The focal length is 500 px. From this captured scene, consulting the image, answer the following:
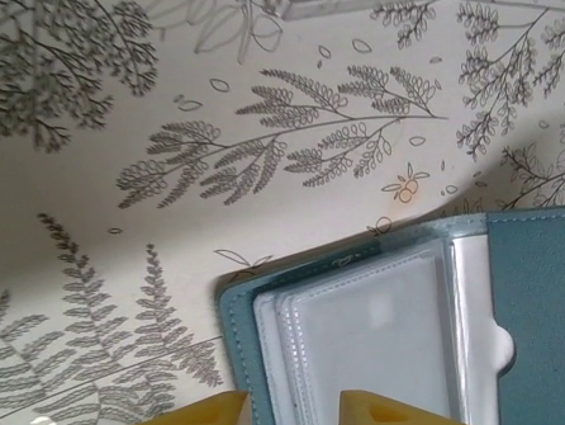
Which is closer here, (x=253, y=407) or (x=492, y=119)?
(x=253, y=407)

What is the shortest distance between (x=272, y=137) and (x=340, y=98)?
0.084 feet

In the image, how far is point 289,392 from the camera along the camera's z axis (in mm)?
152

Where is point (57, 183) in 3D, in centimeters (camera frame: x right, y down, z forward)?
(-5.7, -0.7, 12.6)

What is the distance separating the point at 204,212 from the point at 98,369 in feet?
0.17

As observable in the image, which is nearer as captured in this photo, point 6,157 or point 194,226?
point 6,157

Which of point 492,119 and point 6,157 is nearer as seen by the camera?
point 6,157

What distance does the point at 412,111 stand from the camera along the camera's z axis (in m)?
0.17

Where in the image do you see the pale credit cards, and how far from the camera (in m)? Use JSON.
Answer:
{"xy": [365, 333], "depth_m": 0.157}

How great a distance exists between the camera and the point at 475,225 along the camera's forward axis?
0.17 metres

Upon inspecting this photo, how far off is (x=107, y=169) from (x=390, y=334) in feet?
0.33

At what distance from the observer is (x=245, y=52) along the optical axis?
0.461 ft

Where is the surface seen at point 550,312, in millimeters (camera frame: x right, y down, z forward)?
(94, 35, 169)

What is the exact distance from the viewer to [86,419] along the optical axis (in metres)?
0.14

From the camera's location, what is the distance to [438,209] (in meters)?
0.18

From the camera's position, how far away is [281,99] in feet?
0.48

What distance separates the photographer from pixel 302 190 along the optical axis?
154 mm

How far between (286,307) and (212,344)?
0.03 m
